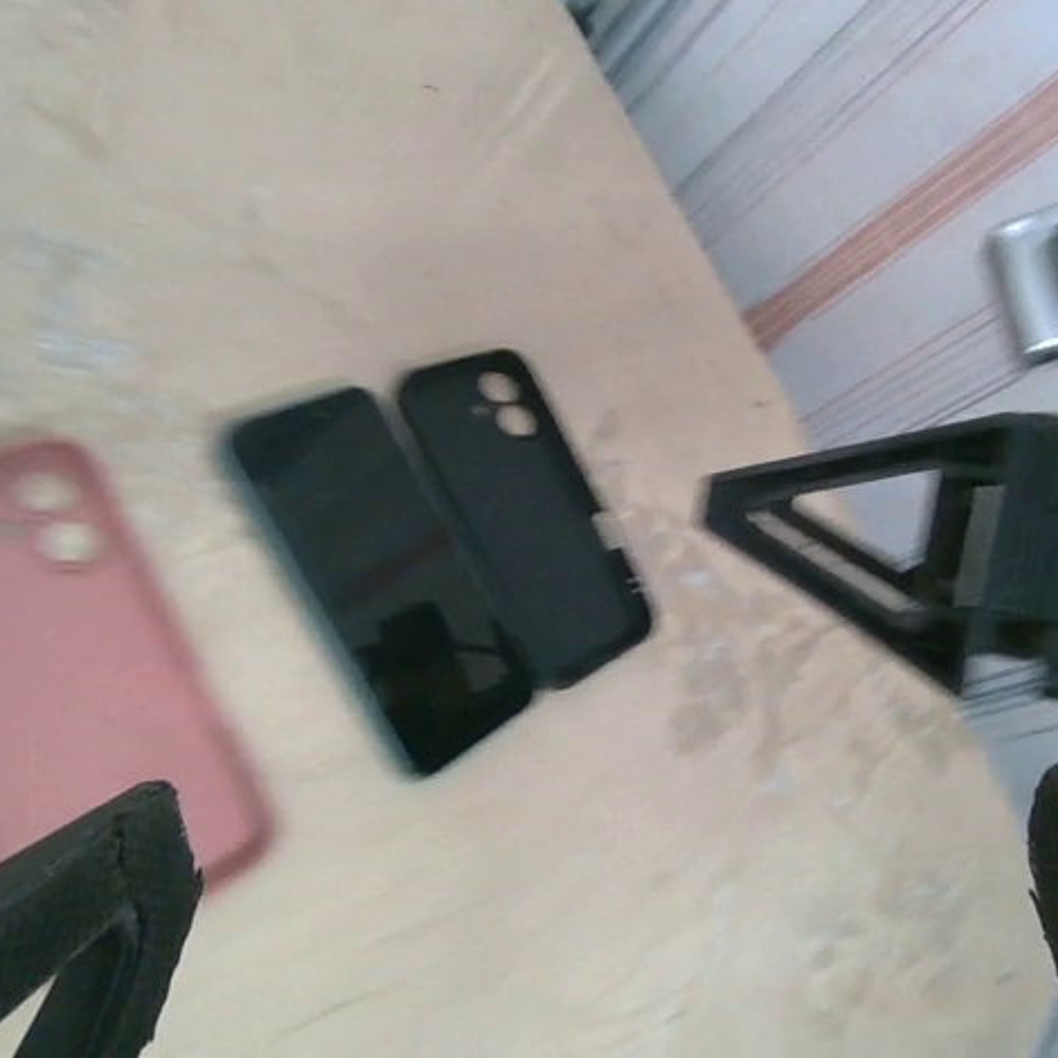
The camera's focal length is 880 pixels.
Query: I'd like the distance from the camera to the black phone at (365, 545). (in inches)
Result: 13.0in
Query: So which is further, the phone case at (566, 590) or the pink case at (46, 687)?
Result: the phone case
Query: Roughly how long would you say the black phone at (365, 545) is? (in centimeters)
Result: 14.4cm
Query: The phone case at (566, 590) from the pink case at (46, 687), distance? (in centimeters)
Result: 19.9cm
